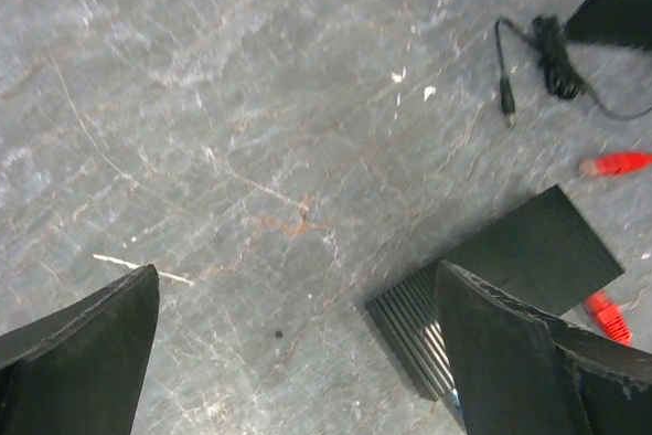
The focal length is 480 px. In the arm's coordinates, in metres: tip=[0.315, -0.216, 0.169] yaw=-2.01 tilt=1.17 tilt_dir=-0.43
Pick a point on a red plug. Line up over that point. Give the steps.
Red plug: at (604, 310)
Where the gripper would land: (307, 319)
Offset right in the picture ≈ 0.178 m
Offset up in the picture ≈ 0.003 m
Picture right, in the arm's axes = (cos(yaw), sin(yaw)) = (cos(-2.01), sin(-2.01)) = (-0.425, -0.905)
Picture up, in the arm's axes = (-sin(yaw), cos(yaw)) = (0.905, -0.425)
Move = offset right × picture right + offset up × picture up = 0.178 × (-0.425, -0.905) + 0.003 × (0.905, -0.425) = (-0.073, -0.162) m
New position = tip + move = (0.315, -0.216) + (-0.073, -0.162) = (0.242, -0.378) m
Distance to move = √((-0.073)² + (-0.162)²) = 0.178 m
Lined up before the move (within 0.02 m)? 0.178 ≥ 0.02, so no
